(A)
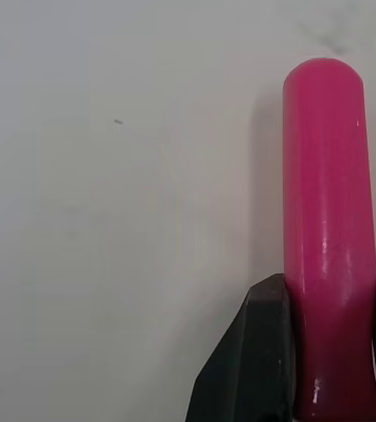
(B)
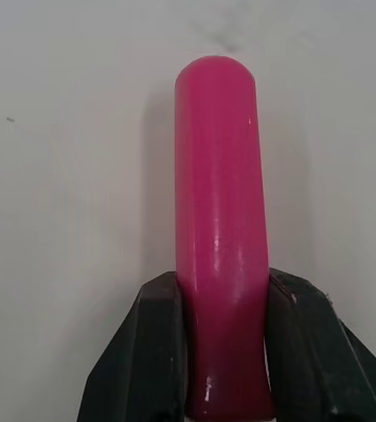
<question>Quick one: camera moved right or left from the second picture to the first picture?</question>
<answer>left</answer>
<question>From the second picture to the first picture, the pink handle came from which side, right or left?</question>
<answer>left</answer>
